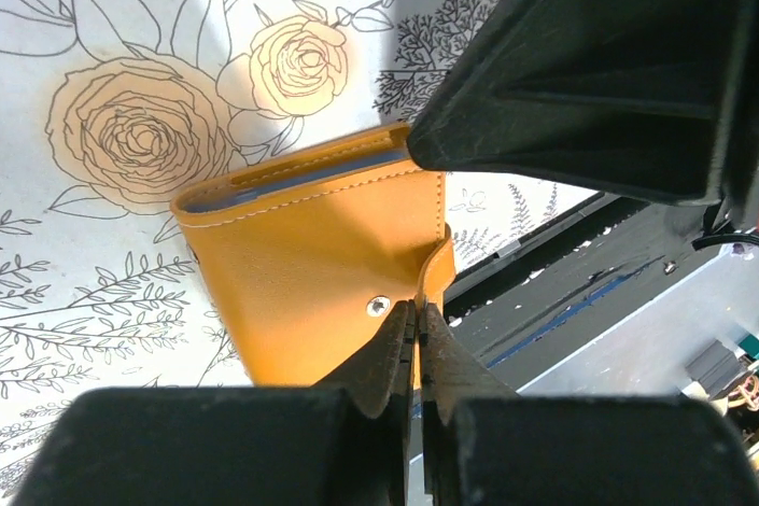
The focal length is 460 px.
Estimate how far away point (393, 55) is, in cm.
13.1
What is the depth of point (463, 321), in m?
0.241
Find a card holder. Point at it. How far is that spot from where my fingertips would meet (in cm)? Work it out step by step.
Where the fingertips would meet: at (415, 311), depth ~ 14.9 cm
Card holder: at (317, 230), depth ~ 13.4 cm
Ahead = object depth - fingertip depth = 13.4 - 14.9 = -1.5 cm
Right of the fingertips ~ -2.8 cm
Down from the fingertips ~ -2.5 cm
Straight-line distance = sqrt(ahead**2 + right**2 + down**2) = sqrt((-1.5)**2 + (-2.8)**2 + (-2.5)**2) = 4.0 cm
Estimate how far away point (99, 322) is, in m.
0.136
